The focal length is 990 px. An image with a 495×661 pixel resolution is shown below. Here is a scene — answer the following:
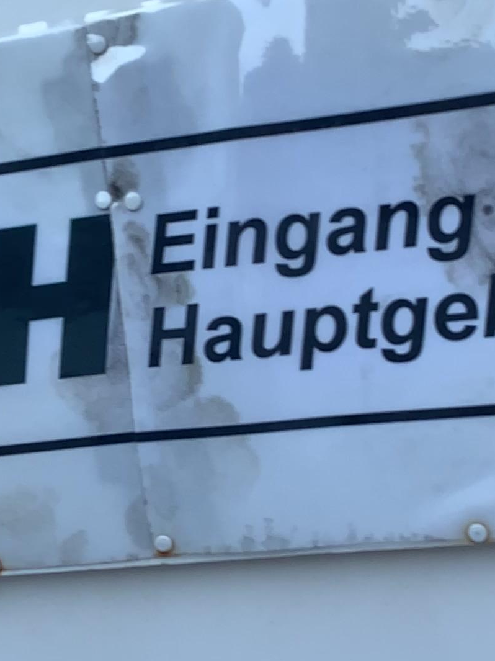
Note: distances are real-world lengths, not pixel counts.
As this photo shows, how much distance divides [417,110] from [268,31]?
9cm

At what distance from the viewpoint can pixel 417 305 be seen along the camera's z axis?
1.68 ft

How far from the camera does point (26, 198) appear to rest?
0.56 m

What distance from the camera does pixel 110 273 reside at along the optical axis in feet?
1.82

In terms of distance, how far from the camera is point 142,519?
1.86 feet

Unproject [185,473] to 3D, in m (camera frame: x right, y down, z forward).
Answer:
(-0.03, 0.08, 0.55)

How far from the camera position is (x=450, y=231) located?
1.65 feet

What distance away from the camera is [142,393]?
1.80 feet

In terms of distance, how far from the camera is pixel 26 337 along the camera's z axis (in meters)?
0.57

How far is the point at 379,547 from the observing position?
0.54m

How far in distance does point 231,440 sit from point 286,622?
12 centimetres

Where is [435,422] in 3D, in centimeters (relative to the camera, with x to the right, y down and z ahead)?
(10, 5, 52)

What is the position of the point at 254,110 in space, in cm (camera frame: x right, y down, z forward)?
(0, -12, 53)

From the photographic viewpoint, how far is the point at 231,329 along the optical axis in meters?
0.54
